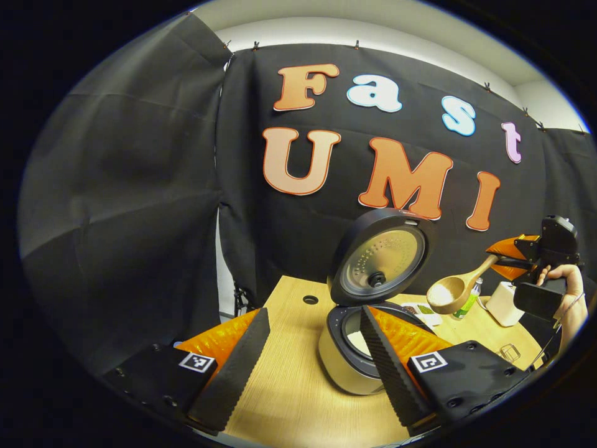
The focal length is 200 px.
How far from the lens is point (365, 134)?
669mm

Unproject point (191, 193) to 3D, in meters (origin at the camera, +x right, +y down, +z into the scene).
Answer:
(-0.429, -0.140, 0.704)

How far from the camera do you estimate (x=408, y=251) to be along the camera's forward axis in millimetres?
381

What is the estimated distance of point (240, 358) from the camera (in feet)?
0.267

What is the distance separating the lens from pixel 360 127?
668 millimetres

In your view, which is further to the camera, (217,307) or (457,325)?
(217,307)

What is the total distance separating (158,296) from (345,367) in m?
0.719

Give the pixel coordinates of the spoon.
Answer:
(458, 289)

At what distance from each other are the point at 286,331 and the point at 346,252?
0.357 m

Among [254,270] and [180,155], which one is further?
[254,270]

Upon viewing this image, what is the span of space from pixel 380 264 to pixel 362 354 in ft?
0.703

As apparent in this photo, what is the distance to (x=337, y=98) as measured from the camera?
26.04 inches

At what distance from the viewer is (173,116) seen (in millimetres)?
517

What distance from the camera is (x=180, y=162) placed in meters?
0.624

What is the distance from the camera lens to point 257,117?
78.3cm

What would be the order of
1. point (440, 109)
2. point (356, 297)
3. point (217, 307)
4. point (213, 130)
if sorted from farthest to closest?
point (217, 307) > point (213, 130) > point (440, 109) > point (356, 297)

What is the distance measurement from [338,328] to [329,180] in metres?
0.604

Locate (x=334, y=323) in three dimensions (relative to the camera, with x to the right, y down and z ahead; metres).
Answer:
(0.073, 0.234, 0.361)
